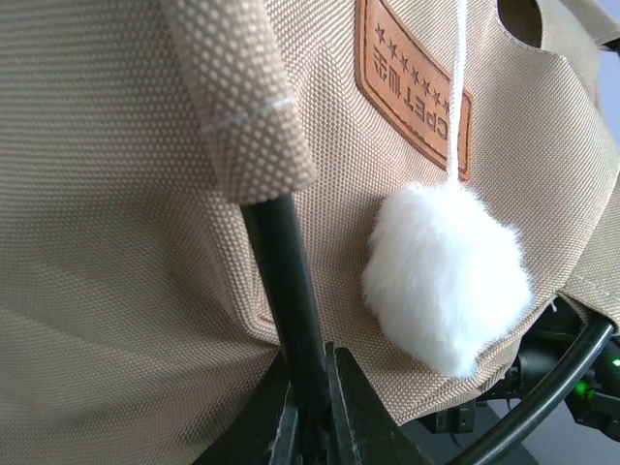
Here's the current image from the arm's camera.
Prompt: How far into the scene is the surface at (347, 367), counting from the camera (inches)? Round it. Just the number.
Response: 3

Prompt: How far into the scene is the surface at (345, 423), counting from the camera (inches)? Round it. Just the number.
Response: 2

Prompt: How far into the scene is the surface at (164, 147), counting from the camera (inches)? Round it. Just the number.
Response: 3

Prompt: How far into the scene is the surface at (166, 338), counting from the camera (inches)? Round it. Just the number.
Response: 4

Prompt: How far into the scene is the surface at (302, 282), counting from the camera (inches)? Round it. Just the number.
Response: 3

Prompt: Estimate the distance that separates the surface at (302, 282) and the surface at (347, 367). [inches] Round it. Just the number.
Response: 1

